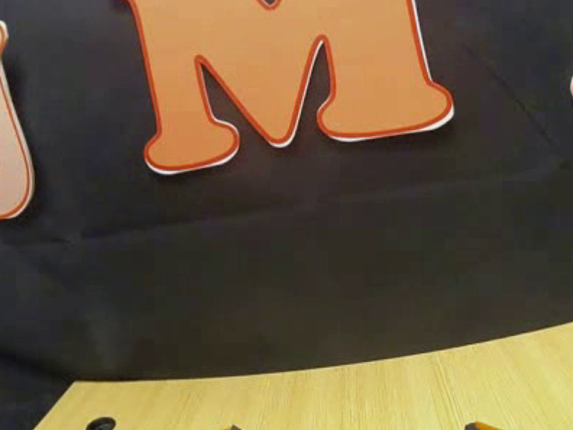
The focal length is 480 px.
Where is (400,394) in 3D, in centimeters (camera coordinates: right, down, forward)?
(15.1, 28.1, 58.4)

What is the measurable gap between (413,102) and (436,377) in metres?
0.424

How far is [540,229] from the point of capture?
554 mm

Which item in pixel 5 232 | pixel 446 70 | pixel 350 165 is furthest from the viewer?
pixel 5 232

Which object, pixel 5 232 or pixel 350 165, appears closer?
pixel 350 165

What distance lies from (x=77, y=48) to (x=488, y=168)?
529 mm

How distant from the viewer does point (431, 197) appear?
548 millimetres

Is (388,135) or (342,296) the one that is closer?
(388,135)

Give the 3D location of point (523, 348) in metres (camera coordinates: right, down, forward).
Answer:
(0.347, 0.225, 0.601)

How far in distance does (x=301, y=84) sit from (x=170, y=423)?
568mm

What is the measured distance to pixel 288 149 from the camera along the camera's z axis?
0.535 m

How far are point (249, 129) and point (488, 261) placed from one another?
366 mm

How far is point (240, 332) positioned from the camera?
0.667m

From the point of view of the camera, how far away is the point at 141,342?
692 millimetres

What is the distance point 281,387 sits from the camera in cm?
66.7

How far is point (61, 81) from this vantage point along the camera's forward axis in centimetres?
51.3

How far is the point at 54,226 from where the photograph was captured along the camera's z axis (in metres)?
0.607

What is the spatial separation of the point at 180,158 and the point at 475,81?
0.359 m

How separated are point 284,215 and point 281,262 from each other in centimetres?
7.7

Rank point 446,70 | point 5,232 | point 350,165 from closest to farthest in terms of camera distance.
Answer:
point 446,70, point 350,165, point 5,232

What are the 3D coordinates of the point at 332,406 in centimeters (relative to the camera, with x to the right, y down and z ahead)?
(5.8, 30.0, 59.5)

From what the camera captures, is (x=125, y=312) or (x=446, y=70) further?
(x=125, y=312)

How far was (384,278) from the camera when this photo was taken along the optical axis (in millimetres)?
604
